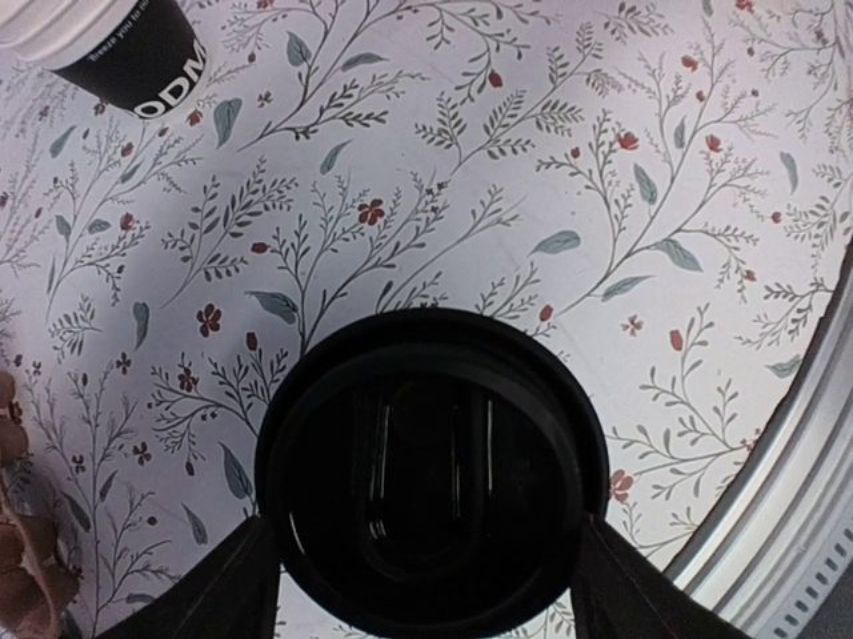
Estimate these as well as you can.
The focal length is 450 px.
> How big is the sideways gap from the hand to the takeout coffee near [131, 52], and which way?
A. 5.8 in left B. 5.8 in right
A.
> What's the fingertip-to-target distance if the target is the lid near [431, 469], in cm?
1.7 cm.
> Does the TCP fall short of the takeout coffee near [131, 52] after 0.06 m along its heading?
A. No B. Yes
B.
